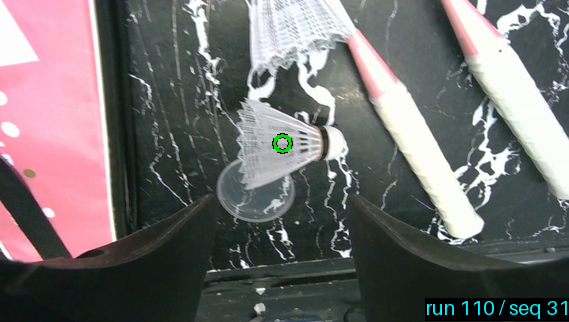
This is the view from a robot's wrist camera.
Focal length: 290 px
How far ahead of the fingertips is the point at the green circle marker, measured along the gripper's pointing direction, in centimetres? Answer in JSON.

{"result_cm": 6.0}

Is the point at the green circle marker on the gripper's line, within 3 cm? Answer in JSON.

{"result": true}

